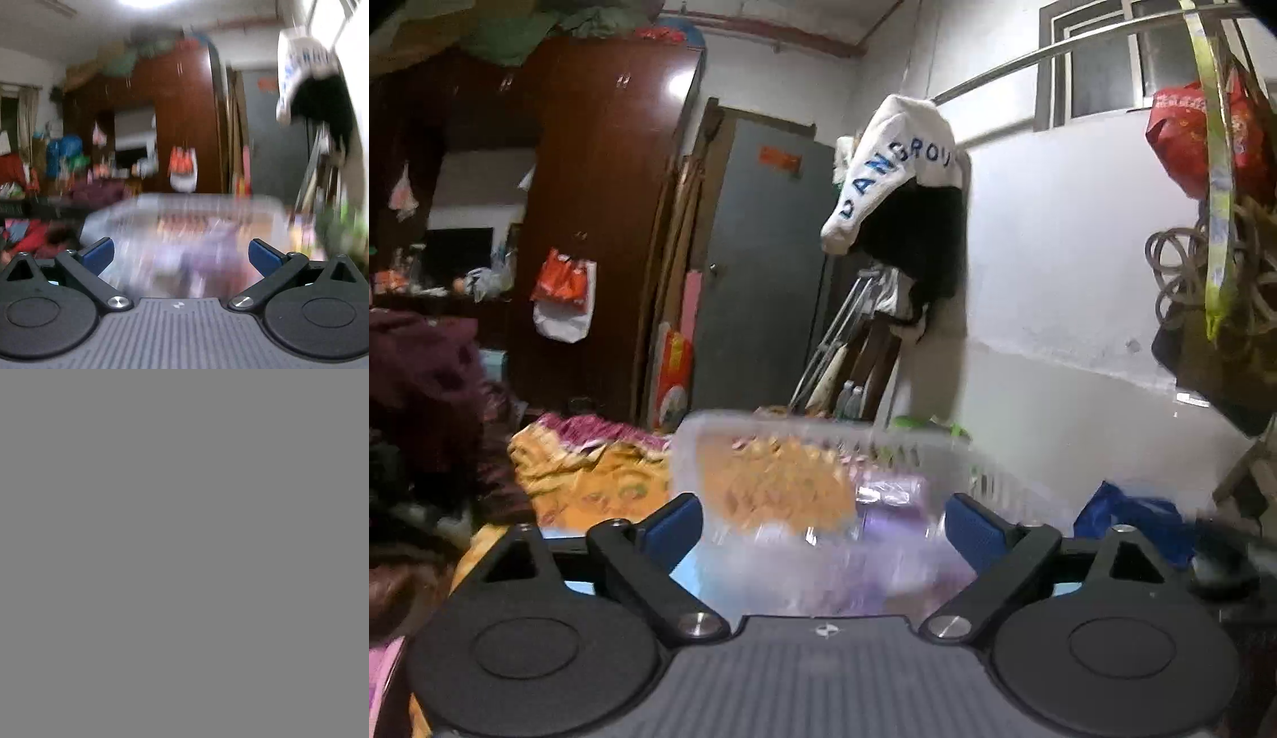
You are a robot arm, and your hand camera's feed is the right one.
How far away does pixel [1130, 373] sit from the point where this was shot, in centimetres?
~71.1 centimetres

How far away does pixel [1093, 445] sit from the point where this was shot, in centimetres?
~79.2 centimetres

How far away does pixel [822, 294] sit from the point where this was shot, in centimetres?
~273.6 centimetres

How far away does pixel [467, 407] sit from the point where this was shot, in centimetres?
~58.1 centimetres

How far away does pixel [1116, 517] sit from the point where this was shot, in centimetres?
~65.2 centimetres

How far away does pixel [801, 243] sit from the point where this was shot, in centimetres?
~258.8 centimetres

